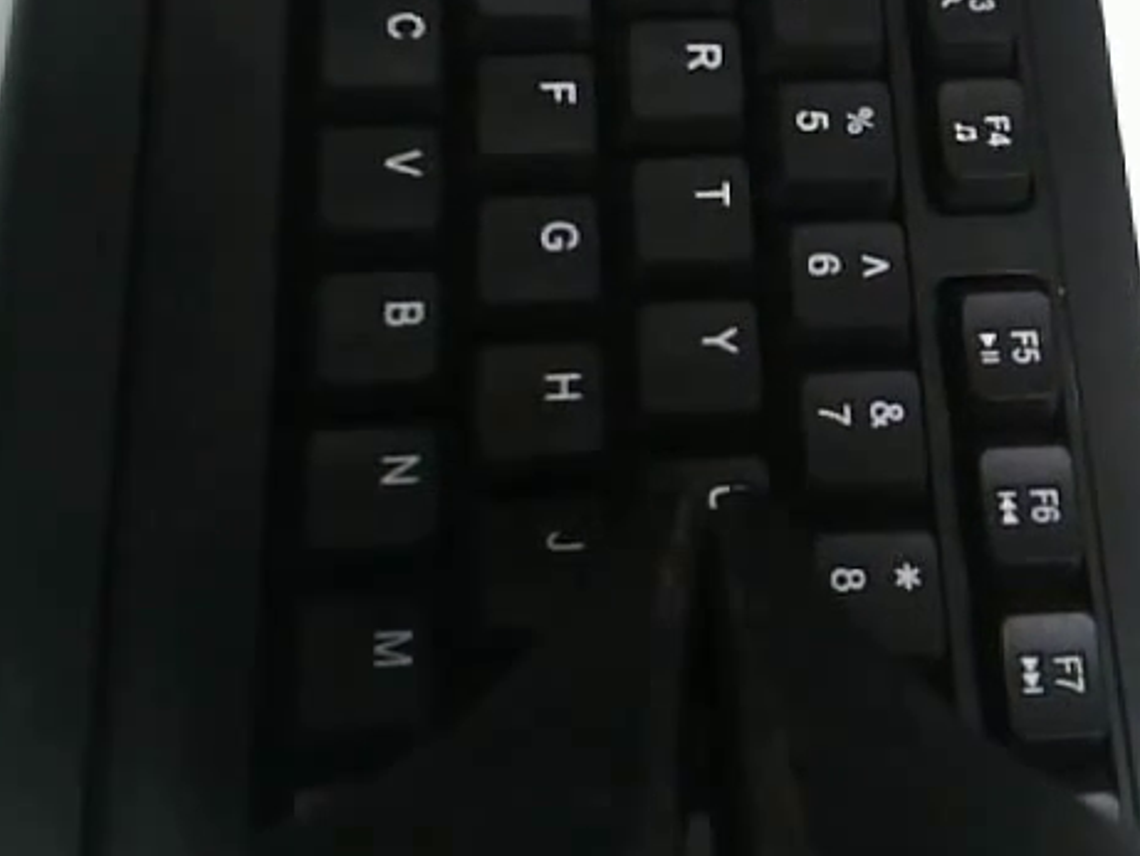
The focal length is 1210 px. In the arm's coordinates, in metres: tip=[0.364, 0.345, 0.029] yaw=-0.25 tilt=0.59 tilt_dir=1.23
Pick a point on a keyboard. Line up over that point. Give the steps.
Keyboard: at (518, 147)
Where the gripper would land: (689, 637)
Error right in the image ≈ -0.023 m
Error up in the image ≈ 0.058 m
Image right, in the arm's axes = (cos(yaw), sin(yaw)) = (cos(-0.25), sin(-0.25)) = (0.969, -0.247)
Image up, in the arm's axes = (-sin(yaw), cos(yaw)) = (0.247, 0.969)
Move = error right × image right + error up × image up = -0.023 × (0.969, -0.247) + 0.058 × (0.247, 0.969) = (-0.008, 0.062) m
New position = tip + move = (0.364, 0.345) + (-0.008, 0.062) = (0.356, 0.407) m
Distance to move = √((-0.008)² + 0.062²) = 0.063 m
Already lined up (within 0.02 m)? 0.063 ≥ 0.02, so no
